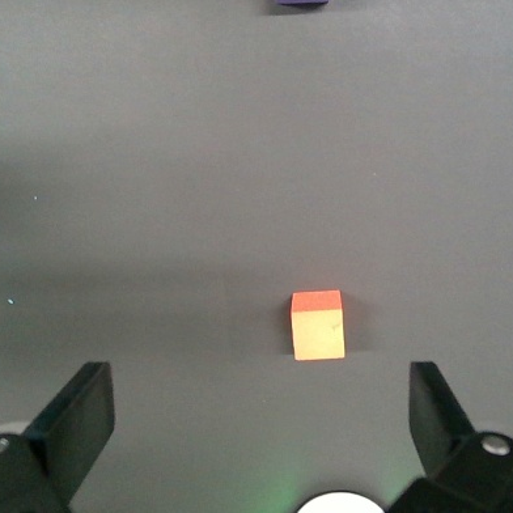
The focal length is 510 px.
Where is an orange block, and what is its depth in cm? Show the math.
Pixel: (314, 310)
Edges: (315, 292), (319, 359)
Apparent size = √((319 - 315)² + (359 - 292)²) = 67 px
Real size ≈ 8.1 cm
Distance = focal length × real size / apparent size = 510 × 8.1 / 67 = 61.7 cm
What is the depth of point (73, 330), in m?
0.685
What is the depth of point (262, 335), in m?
0.674
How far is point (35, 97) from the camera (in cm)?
62.5
